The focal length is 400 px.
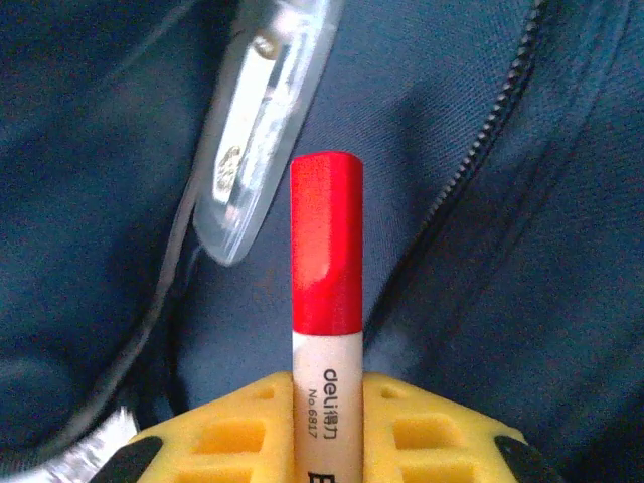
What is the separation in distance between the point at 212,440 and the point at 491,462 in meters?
0.046

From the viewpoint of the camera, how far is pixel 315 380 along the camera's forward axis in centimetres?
8.0

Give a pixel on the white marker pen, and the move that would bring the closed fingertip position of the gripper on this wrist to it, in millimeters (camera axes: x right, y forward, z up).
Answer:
(327, 292), offset (0, -12, 26)

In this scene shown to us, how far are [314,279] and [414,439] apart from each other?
3.5 centimetres

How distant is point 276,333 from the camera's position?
5.93 inches

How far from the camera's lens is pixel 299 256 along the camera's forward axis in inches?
3.32

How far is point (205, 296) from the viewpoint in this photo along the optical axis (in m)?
0.187

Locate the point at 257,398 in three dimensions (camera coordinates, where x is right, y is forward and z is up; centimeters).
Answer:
(-1.3, 7.8, -3.0)

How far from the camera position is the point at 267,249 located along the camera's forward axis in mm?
155

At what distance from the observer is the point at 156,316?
0.206 metres

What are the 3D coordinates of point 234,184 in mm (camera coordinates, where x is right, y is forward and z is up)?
(-37, 169, 26)

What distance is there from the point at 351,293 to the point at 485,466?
0.038 metres

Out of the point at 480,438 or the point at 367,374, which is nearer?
the point at 480,438

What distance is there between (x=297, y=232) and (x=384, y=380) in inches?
1.45

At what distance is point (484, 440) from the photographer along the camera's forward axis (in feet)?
0.206

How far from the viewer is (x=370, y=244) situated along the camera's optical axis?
0.388 feet

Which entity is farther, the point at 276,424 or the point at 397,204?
the point at 397,204

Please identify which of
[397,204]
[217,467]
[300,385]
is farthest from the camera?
[397,204]
